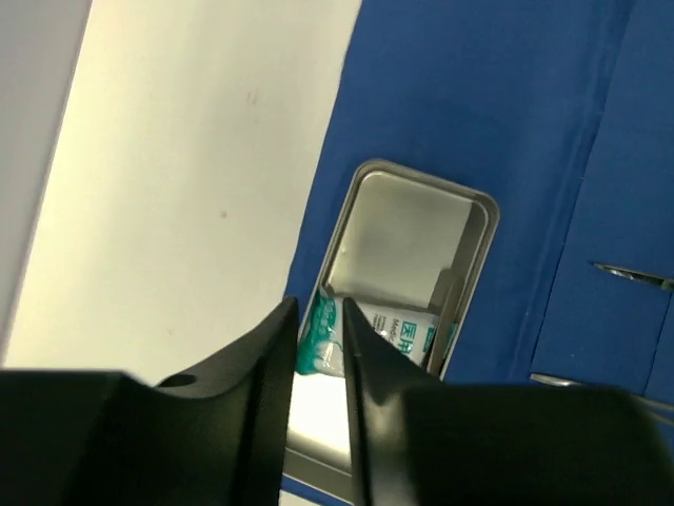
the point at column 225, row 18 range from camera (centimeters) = 28.9
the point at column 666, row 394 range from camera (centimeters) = 24.4
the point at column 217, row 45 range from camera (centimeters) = 29.0
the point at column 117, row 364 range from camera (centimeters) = 30.0
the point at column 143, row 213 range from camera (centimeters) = 29.7
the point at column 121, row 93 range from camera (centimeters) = 30.0
